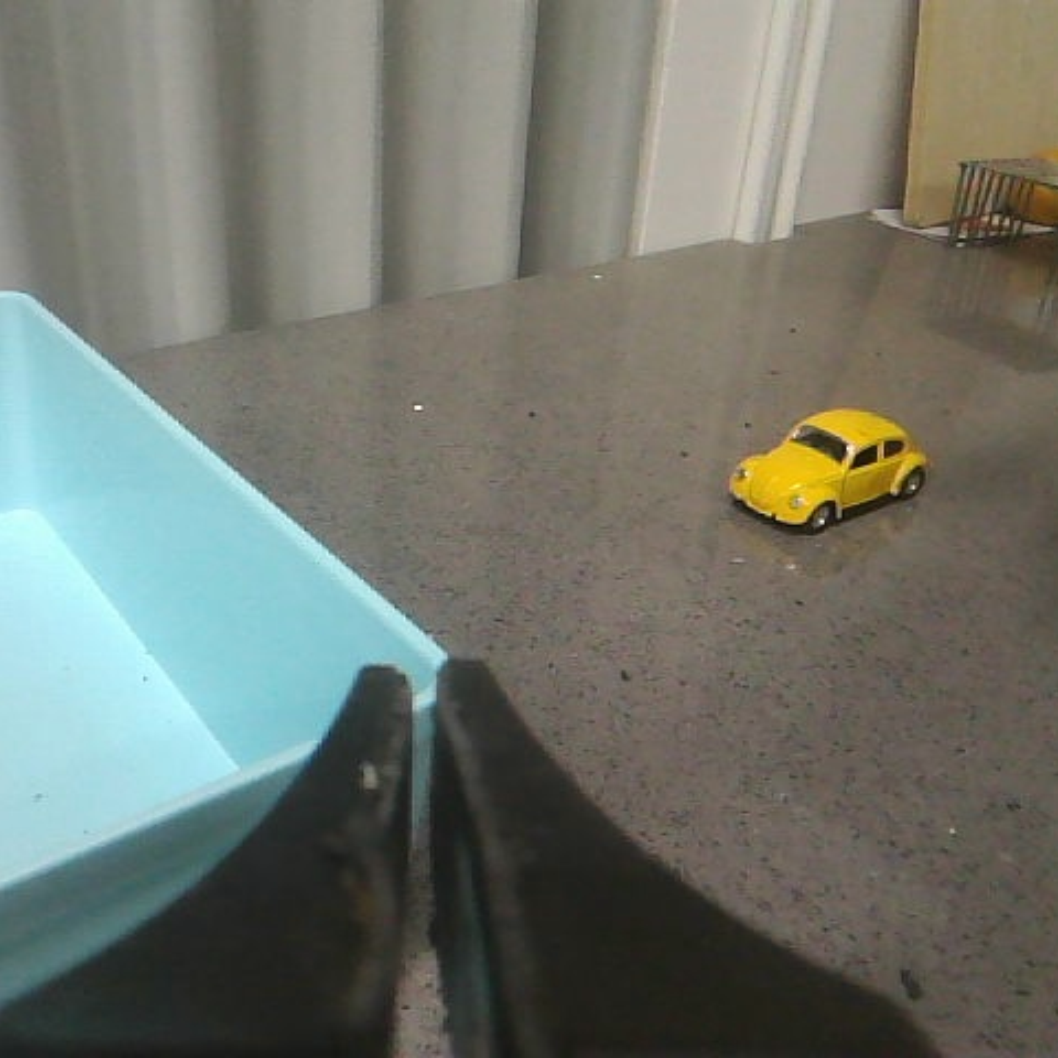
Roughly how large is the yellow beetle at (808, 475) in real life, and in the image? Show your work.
Physical size ~ 8.8 cm
Opposite edges: (739, 501), (909, 438)
Apparent size = sqrt((909 - 739)**2 + (501 - 438)**2) = 181 px
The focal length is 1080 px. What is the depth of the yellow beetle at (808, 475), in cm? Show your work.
Distance = focal length * physical size / apparent size = 1080 * 8.8 / 181 = 52.5 cm
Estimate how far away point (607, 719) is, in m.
0.387
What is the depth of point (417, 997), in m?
0.287
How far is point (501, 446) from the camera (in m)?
0.581
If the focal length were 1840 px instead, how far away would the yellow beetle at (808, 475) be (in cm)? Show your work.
Distance = focal length * physical size / apparent size = 1840 * 8.8 / 181 = 89.5 cm
